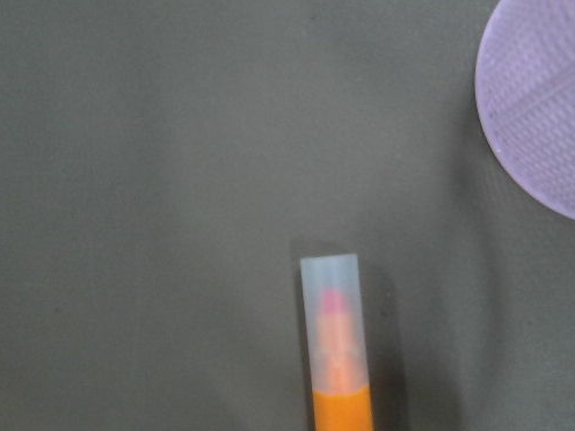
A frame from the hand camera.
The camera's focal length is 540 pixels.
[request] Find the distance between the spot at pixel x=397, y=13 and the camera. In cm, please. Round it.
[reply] Approx. 16 cm
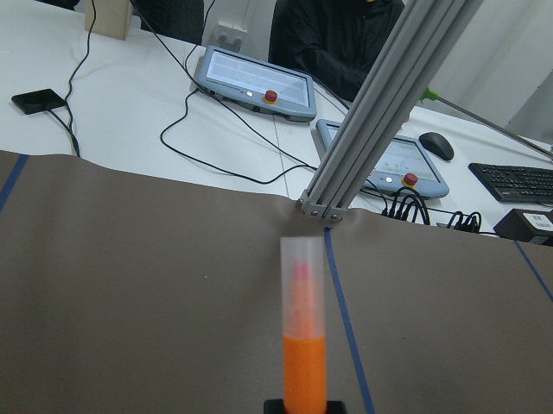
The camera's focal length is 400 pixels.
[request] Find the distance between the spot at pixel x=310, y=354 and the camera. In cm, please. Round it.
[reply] Approx. 14 cm
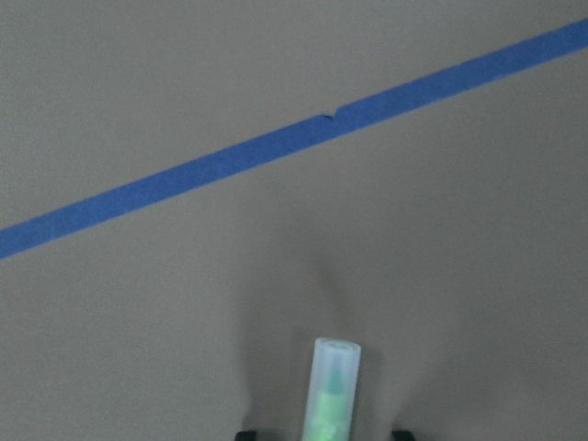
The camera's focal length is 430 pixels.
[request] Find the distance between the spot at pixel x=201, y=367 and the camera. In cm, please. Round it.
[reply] Approx. 15 cm
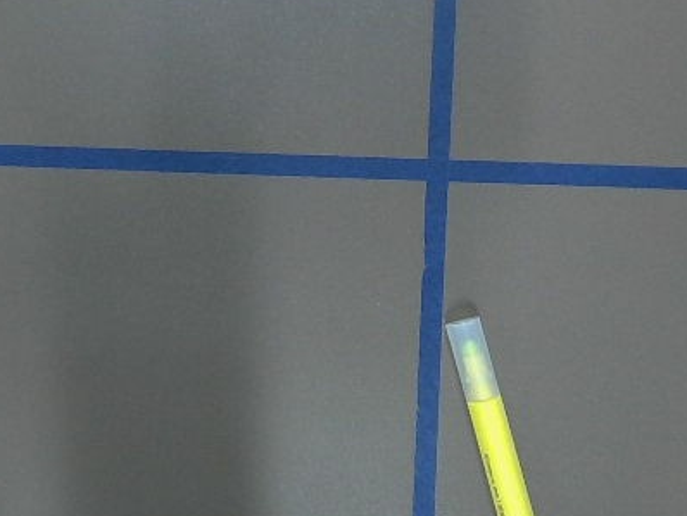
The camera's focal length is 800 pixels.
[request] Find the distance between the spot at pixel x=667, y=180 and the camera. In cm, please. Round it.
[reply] Approx. 37 cm
